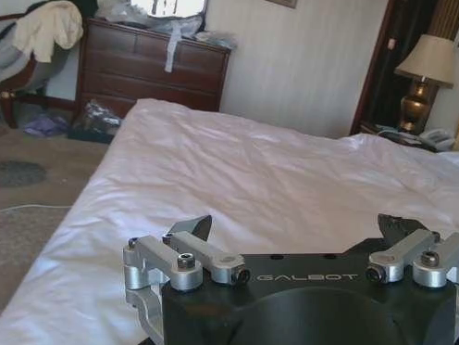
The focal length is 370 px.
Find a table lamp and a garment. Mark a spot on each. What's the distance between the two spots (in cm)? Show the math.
Table lamp: pixel (427, 64), depth ~ 259.1 cm
Garment: pixel (55, 22), depth ~ 251.9 cm
Offset in the image plane ~ 263.6 cm
Depth offset = 259.1 - 251.9 = 7.2 cm
Total distance = sqrt(offset in the image plane**2 + depth offset**2) = sqrt(263.6**2 + 7.2**2) = 263.7 cm
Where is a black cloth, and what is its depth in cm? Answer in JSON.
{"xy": [86, 4], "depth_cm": 280.2}
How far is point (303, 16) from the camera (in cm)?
370.2
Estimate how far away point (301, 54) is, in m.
3.812
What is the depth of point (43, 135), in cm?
264.6
